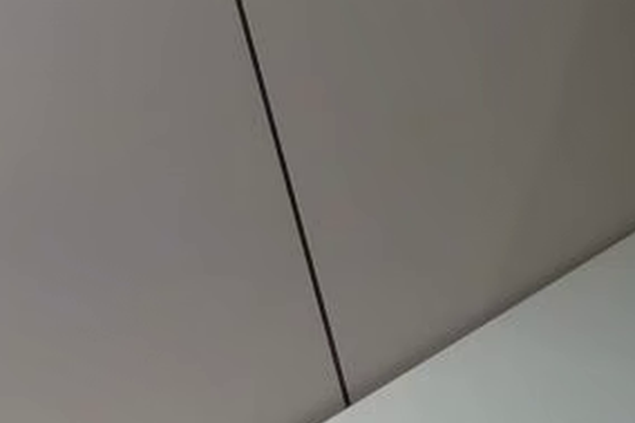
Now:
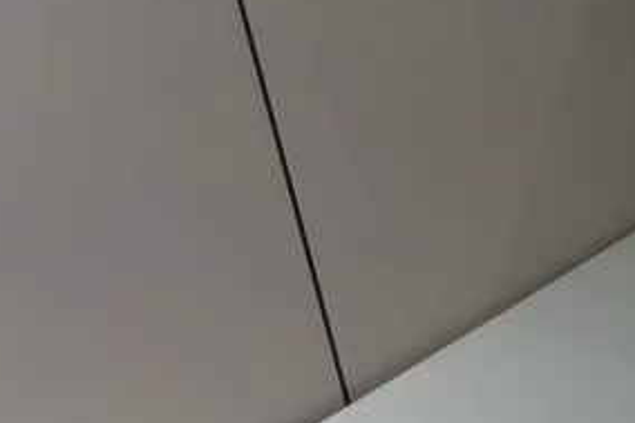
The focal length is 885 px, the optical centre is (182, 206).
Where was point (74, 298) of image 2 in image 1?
[74, 300]
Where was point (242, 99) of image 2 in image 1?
[242, 101]
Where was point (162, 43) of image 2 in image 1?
[161, 45]
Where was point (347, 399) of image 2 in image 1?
[347, 400]
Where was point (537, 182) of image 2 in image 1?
[537, 183]
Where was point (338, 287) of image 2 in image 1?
[338, 288]
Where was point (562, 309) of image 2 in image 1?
[562, 310]
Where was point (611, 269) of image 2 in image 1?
[611, 270]
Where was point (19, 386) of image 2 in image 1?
[19, 387]
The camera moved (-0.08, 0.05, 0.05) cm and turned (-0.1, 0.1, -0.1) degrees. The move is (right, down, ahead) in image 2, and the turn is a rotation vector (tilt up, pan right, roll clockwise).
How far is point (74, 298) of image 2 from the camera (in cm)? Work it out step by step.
Same point in image 1: (74, 300)
Lens distortion: small
Without the rotation = (74, 300) rotated by (0.1, -0.1, 0.1) degrees = (72, 298)
Parallax in x = 72 - 74 = -2 px, too small to triangulate
Estimated depth: about 50.7 cm
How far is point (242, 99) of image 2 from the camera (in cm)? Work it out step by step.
Same point in image 1: (242, 101)
Lens distortion: small
Without the rotation = (242, 101) rotated by (0.1, -0.1, 0.1) degrees = (241, 100)
Parallax in x = 241 - 242 = -1 px, too small to triangulate
Estimated depth: about 53.7 cm
